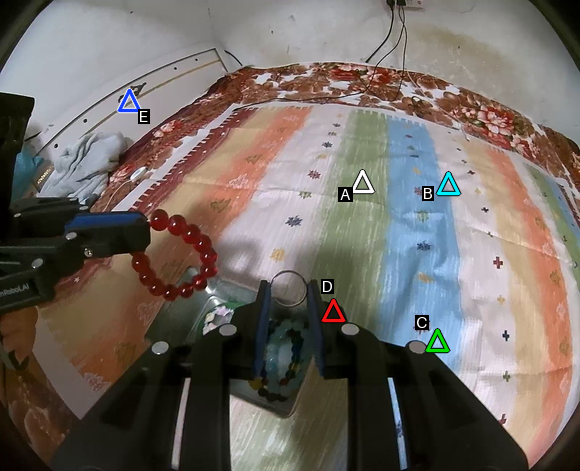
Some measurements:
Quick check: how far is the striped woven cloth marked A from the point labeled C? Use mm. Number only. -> 276
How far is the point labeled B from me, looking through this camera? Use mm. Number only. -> 338
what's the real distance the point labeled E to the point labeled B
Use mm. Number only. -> 1069
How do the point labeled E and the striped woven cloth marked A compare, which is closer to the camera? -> striped woven cloth marked A
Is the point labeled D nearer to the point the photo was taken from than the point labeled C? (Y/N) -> Y
